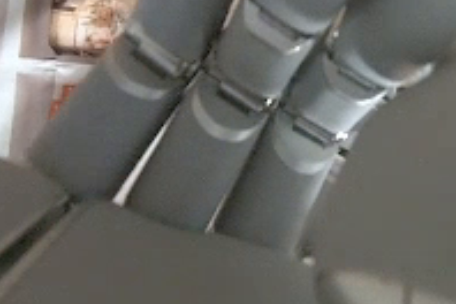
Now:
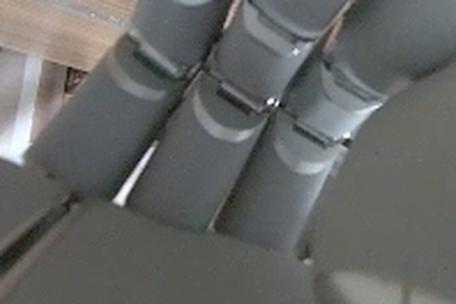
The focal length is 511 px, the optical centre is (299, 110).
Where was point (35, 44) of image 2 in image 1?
out of view
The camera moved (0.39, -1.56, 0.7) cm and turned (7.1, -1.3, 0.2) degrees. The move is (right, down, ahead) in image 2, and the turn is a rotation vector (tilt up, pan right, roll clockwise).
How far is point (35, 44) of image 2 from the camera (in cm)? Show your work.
Same point in image 1: out of view, so can't triangulate
Estimated depth ≈ 57.4 cm
